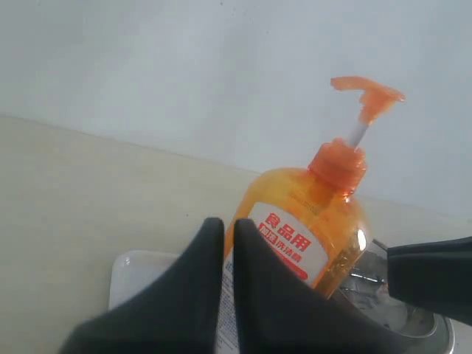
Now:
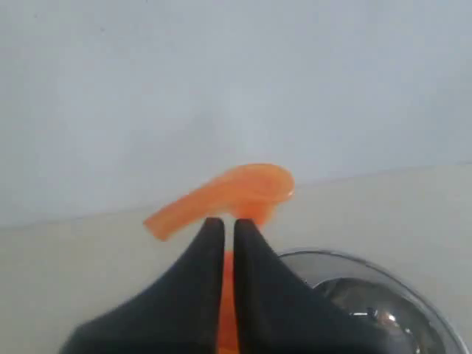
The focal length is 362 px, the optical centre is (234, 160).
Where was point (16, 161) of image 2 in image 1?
[122, 83]
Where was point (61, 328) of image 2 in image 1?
[128, 216]
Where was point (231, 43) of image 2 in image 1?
[320, 44]
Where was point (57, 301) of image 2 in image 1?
[126, 198]
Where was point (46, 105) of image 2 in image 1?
[162, 47]
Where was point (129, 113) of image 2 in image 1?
[220, 74]
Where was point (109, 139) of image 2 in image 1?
[196, 90]
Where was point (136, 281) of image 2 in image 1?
[187, 207]
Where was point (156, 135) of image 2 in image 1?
[233, 100]
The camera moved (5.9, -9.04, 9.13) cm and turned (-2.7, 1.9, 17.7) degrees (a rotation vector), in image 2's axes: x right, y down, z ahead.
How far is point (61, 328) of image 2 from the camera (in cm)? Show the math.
Same point in image 1: (128, 216)
Lens distortion: small
Corrected for the turn = (128, 216) rotated by (2.7, -1.9, -17.7) degrees = (136, 231)
Parallax in y = 231 − 328 = -97 px
Pixels from centre = 231 − 160 = 71 px
Depth = (focal length × move down − pixels from centre × move ahead) / parallax = (362 × (-9.04) − 71 × 9.13) / (-97) = (-3272.48 − 648.23) / (-97) = -3920.71 / (-97) = 40.4 cm
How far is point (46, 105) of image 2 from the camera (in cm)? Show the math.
Same point in image 1: (162, 47)
Lens distortion: small
Corrected for the turn = (162, 47) rotated by (2.7, -1.9, -17.7) degrees = (114, 57)
Parallax in x = 114 − 46 = 68 px
Pixels from centre = 114 − 234 = -120 px
Depth = (focal length × move right − pixels from centre × move ahead) / parallax = (362 × 5.9 − (-120) × 9.13) / 68 = (2135.8 − (-1095.6)) / 68 = 3231.4 / 68 = 47.5 cm
